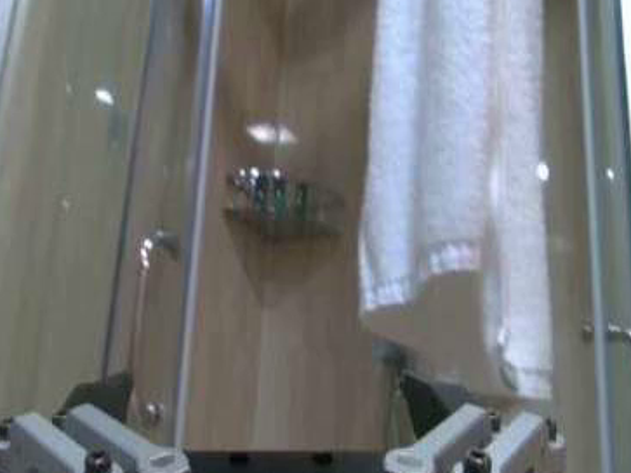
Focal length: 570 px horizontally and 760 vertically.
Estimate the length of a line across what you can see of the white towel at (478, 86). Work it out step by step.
Real size ≈ 14.9 cm
Opposite edges: (372, 86), (539, 86)
Size in the image = 539 − 372 = 167 px
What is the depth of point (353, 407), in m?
1.377
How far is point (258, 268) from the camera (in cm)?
150.9
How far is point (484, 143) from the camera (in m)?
0.438
